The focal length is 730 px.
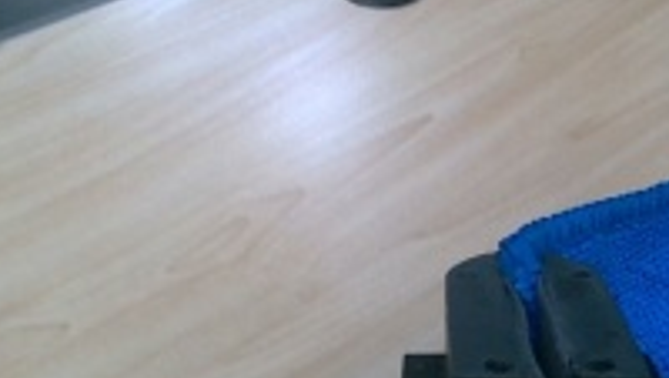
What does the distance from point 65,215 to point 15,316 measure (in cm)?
4.9

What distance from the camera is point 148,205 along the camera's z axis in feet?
0.99

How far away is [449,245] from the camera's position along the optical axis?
0.891 ft

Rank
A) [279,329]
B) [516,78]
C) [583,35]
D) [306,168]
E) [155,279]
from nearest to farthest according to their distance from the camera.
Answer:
[279,329] < [155,279] < [306,168] < [516,78] < [583,35]

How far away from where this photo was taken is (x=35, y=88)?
14.39 inches

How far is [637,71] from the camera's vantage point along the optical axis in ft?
1.14

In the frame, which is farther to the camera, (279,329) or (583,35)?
(583,35)

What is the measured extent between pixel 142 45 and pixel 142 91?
4.0 cm

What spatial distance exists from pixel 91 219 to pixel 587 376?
0.26 m

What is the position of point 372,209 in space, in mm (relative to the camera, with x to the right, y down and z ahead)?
(16, 8, 289)

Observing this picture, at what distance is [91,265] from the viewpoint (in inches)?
10.99

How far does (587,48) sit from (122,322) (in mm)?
255

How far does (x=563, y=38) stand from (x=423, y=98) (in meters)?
0.09

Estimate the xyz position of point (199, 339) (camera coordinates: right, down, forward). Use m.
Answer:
(-0.045, 0.051, 0.250)

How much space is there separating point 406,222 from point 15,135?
178 millimetres

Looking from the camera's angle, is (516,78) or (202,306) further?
(516,78)

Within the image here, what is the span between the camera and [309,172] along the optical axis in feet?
1.01

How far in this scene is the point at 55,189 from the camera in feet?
1.02

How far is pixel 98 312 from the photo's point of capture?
0.26m

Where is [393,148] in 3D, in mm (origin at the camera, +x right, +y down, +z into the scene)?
(26, -17, 316)

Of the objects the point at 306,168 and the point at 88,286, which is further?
the point at 306,168

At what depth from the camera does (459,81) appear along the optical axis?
0.35 metres

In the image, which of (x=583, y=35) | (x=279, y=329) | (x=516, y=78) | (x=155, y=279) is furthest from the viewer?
(x=583, y=35)
